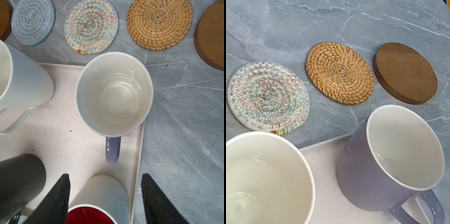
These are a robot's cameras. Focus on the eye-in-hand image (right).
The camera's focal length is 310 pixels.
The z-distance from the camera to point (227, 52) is 0.401 metres.
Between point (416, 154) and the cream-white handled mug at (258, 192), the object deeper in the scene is point (416, 154).
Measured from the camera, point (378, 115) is 0.344 metres away.
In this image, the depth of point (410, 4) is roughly 0.651 metres.
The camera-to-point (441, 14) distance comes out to 0.677 metres.
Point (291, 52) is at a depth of 0.450 metres.
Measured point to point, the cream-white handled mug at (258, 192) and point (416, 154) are 0.177 metres apart.
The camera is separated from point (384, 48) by 0.524 metres.
